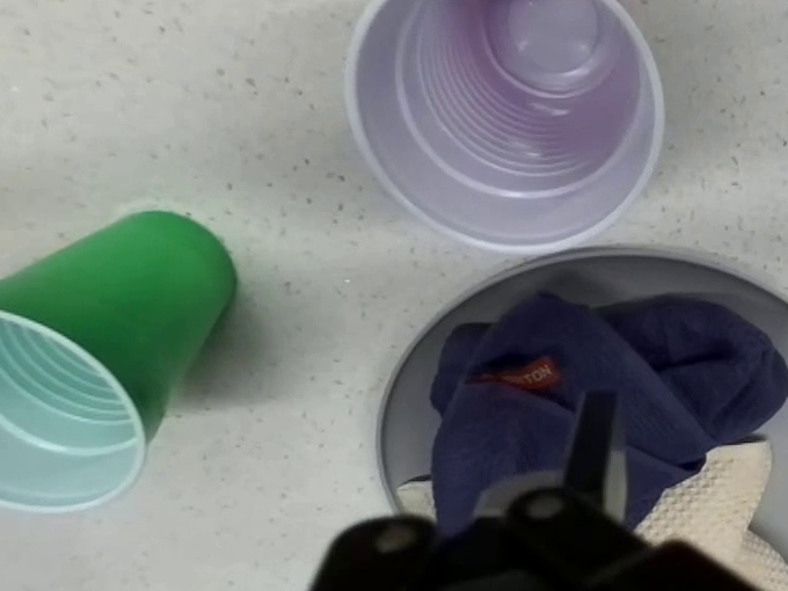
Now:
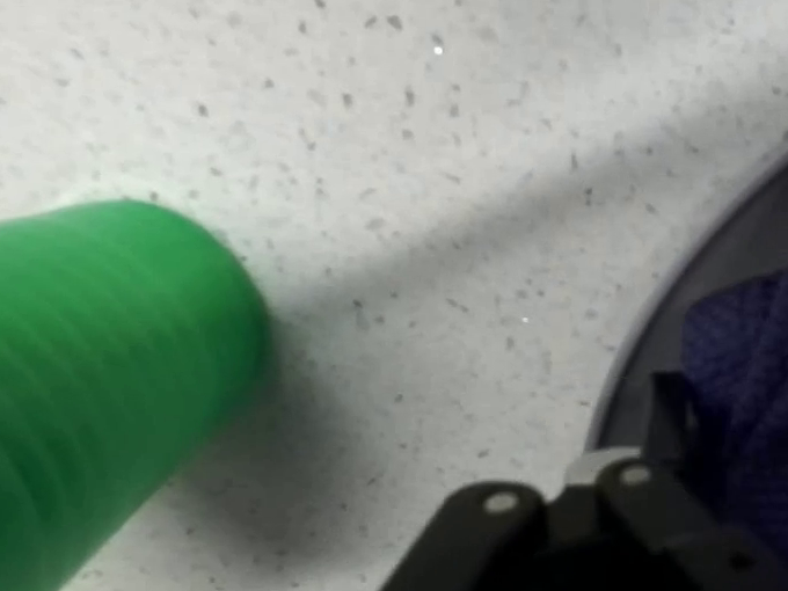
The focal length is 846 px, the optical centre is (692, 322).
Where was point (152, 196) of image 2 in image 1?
[187, 214]
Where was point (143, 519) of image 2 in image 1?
hidden
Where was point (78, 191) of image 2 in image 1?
[143, 203]
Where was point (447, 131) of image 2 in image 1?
[355, 225]
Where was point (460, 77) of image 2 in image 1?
[367, 205]
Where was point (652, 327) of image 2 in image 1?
[435, 326]
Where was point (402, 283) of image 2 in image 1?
[314, 279]
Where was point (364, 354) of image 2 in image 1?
[285, 306]
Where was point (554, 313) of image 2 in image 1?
[388, 306]
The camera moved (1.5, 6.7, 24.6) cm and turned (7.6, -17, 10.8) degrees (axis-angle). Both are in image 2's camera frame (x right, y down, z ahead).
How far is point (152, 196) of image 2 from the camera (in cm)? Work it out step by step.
In image 1: (187, 214)
Lens distortion: small
Corrected for the turn = (187, 214) rotated by (-7.6, 17, -10.8) degrees = (483, 396)
Parallax in x = 483 - 152 = 331 px
Pixels from centre = 483 - 692 = -209 px
Depth = (focal length · move right - pixels from centre · move ahead) / parallax = (846 · 1.5 - (-209) · 24.6) / 331 = (1269 - (-5141.4)) / 331 = 6410.4 / 331 = 19.4 cm
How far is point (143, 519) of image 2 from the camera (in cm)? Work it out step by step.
In image 1: hidden, so can't triangulate
Depth by eye ≈ 23.8 cm
